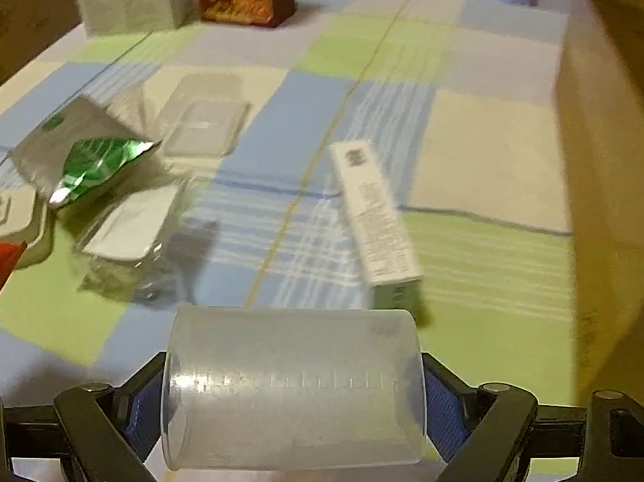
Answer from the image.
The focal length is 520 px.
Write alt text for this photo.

A translucent container between dark gripper jaws above a checked tablecloth with a narrow box and assorted packaging.

Guess how far the translucent plastic cup seen at column 293, row 386 is from the lens. [millimeters] Answer in JSON.

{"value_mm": 120}

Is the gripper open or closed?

The gripper's jaws are apart, with a translucent plastic container between them.

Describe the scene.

A table is covered with a checked cloth in blue, green and cream, with a long narrow box lying on it. Crumpled packaging, including some shiny green and silver wrapping, and clear plastic items sit on the left. At the bottom, a translucent container with fine markings is between two dark gripper jaws.

